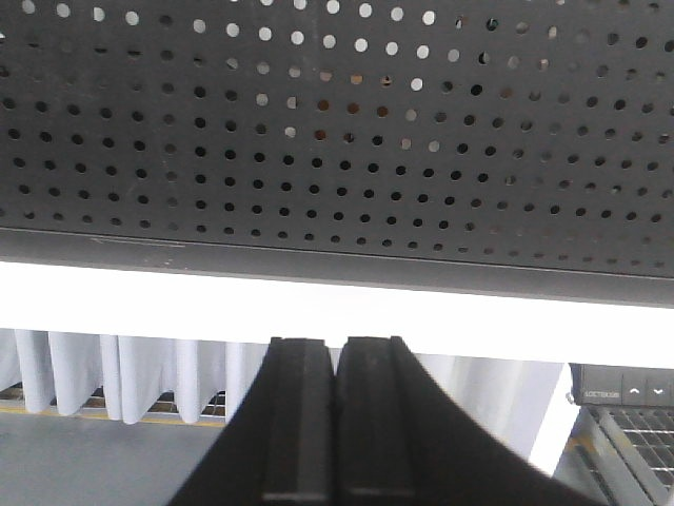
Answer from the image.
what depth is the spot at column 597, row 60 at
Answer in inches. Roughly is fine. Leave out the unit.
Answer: 11
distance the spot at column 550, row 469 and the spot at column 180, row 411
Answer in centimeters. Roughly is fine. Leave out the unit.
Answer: 85
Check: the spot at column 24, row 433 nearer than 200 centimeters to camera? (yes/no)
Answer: yes
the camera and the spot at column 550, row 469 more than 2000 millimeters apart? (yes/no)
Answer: no
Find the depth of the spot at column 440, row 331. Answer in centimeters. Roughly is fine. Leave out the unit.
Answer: 32
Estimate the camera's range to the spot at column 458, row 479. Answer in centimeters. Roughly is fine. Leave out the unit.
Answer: 7
